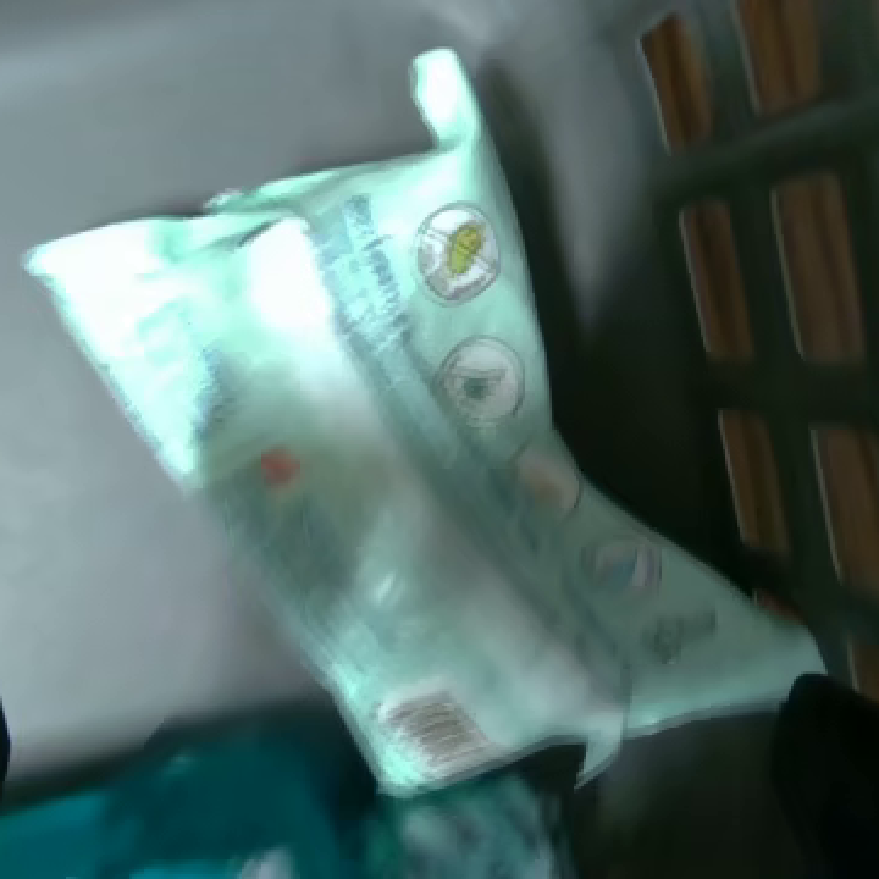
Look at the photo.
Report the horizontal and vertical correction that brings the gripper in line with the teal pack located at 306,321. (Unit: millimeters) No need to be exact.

The sideways and vertical offset from the gripper's axis to the teal pack located at 306,321 is 11mm to the left and 35mm up.

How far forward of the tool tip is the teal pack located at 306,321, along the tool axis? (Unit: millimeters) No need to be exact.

The approach-axis offset between the TCP and the teal pack located at 306,321 is 46mm.

